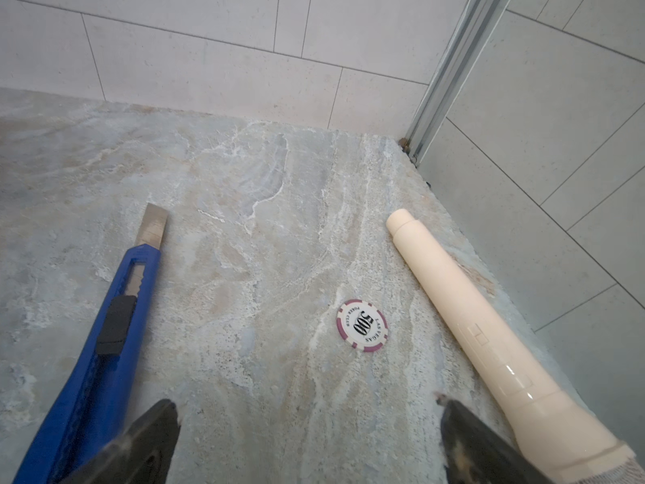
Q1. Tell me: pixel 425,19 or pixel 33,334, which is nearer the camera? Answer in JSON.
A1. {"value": "pixel 33,334"}

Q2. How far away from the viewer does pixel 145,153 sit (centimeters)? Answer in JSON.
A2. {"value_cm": 27.8}

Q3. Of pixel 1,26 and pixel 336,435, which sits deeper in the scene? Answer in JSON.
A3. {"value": "pixel 1,26"}

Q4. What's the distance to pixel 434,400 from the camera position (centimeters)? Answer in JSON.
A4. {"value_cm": 9.1}

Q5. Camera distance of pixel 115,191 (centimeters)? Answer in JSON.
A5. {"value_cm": 23.2}

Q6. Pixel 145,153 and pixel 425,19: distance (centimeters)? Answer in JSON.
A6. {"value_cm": 38.5}

